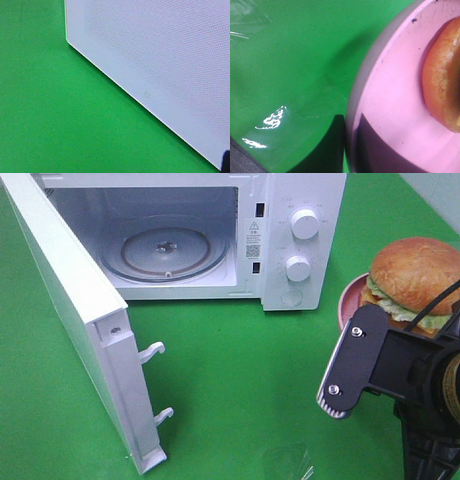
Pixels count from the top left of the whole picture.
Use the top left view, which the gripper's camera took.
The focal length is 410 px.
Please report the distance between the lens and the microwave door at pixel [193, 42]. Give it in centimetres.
21.3
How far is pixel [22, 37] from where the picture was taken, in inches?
12.9
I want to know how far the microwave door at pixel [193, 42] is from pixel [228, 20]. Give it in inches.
1.1
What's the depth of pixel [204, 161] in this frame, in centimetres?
25.2
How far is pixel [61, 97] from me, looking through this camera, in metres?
0.280
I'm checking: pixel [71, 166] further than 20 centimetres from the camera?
Yes
